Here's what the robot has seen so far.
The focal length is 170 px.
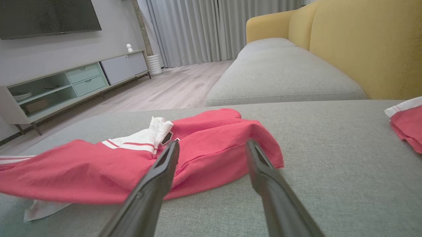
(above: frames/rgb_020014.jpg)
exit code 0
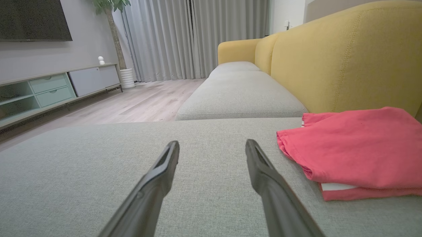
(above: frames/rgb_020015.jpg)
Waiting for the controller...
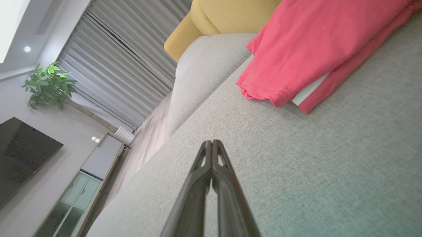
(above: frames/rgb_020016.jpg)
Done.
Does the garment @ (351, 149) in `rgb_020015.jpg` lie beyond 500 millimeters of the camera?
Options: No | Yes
No
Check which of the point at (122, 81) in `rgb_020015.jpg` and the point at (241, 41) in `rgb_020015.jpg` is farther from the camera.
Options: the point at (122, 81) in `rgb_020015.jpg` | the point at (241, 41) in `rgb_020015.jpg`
the point at (122, 81) in `rgb_020015.jpg`
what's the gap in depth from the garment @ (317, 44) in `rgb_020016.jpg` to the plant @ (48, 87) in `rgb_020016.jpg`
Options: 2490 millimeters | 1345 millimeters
2490 millimeters
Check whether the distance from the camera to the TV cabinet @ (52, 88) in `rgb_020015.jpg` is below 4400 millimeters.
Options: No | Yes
Yes
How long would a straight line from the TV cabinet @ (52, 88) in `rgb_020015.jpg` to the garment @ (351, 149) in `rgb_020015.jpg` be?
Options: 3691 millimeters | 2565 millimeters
2565 millimeters
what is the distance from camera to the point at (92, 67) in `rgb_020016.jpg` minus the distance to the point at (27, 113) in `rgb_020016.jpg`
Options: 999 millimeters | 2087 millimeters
999 millimeters
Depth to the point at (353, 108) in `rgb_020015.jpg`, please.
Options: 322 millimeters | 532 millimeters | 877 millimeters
532 millimeters
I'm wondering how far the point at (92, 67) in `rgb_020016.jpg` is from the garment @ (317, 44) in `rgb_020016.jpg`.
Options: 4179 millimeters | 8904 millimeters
4179 millimeters
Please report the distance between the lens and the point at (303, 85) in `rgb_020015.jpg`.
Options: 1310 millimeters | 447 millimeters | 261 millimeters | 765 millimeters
765 millimeters
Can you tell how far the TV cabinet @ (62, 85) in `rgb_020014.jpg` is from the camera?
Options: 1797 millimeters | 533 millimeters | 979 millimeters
1797 millimeters
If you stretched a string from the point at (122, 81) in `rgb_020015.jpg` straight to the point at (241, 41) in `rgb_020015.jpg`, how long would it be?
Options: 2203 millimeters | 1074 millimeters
2203 millimeters
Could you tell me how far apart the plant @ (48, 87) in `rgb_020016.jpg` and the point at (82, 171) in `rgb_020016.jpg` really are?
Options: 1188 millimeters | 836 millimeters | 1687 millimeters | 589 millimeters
1687 millimeters
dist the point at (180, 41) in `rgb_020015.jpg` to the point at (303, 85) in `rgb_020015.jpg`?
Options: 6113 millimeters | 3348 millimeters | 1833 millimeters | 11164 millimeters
3348 millimeters
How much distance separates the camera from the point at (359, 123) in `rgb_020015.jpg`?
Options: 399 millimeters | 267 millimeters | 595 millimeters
267 millimeters
